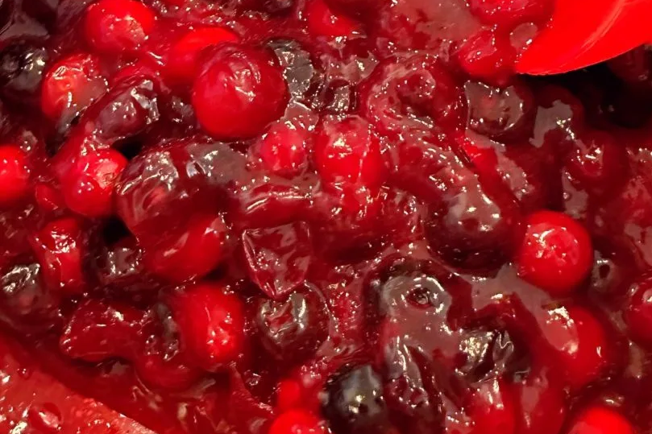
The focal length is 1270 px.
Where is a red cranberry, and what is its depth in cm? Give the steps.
Position in the image: (238, 92)
Edge pixels: (205, 129), (270, 55)
Apparent size = √((270 − 205)² + (129 − 55)²) = 98 px
Real size ≈ 1.6 cm
Depth = focal length × real size / apparent size = 1270 × 1.6 / 98 = 20.7 cm
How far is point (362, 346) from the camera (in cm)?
21.5
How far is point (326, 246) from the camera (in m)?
0.214
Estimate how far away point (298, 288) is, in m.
0.216
